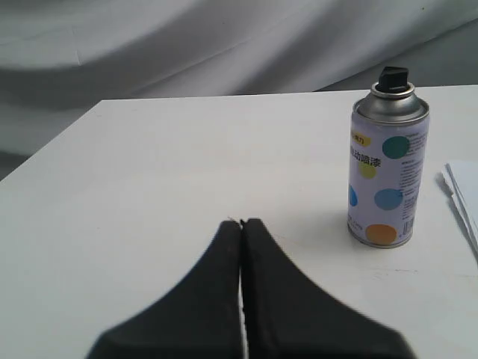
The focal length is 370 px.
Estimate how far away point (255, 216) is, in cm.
40.6
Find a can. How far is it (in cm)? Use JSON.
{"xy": [388, 176], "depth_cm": 30.0}
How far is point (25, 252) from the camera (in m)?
0.407
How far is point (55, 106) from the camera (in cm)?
114.0
